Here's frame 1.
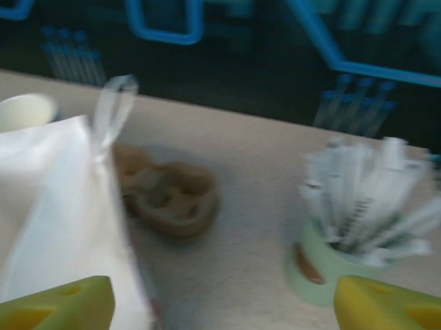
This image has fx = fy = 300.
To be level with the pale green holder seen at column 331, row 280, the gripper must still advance 0.185m.
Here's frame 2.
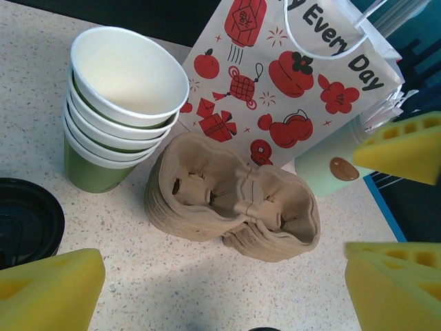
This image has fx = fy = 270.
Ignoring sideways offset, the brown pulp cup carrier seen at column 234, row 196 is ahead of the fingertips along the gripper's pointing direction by 0.187m.
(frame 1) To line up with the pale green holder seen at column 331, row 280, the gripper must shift right.
